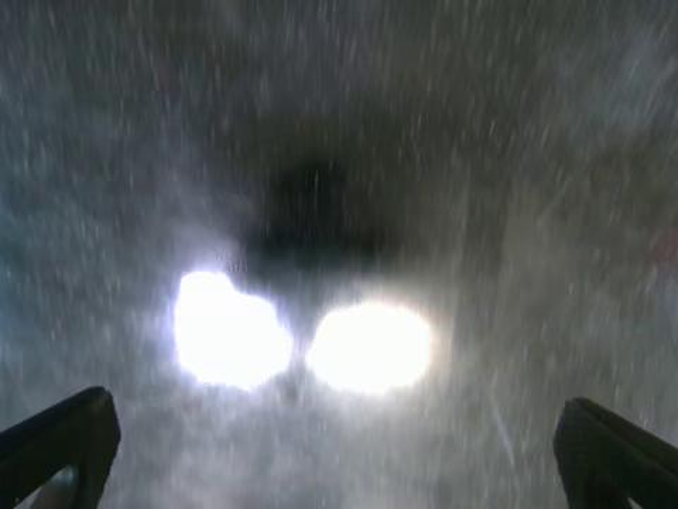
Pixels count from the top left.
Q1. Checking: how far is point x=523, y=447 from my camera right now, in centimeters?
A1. 22.5 centimeters

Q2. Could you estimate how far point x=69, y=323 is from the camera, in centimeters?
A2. 20.2 centimeters

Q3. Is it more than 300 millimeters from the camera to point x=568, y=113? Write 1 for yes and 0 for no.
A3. 0

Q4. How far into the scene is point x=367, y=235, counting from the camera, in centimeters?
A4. 20.6 centimeters

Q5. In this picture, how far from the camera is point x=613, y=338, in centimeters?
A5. 22.1 centimeters

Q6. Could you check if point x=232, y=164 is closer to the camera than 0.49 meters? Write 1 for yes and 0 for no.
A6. 1

